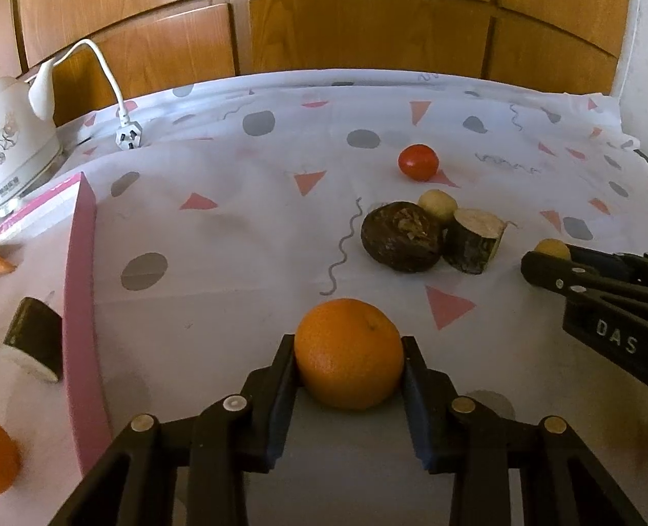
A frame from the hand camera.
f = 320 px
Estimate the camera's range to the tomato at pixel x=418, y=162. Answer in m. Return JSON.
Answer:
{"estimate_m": 0.217}
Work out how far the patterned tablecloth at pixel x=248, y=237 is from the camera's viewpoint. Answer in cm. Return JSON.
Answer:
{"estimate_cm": 17.9}
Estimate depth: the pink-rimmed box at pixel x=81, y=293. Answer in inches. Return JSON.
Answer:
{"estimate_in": 5.0}
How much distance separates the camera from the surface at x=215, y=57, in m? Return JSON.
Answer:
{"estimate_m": 0.352}
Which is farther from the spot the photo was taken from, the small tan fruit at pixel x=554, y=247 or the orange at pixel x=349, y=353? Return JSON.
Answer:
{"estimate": "small tan fruit"}
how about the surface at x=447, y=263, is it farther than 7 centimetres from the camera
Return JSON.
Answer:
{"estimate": true}
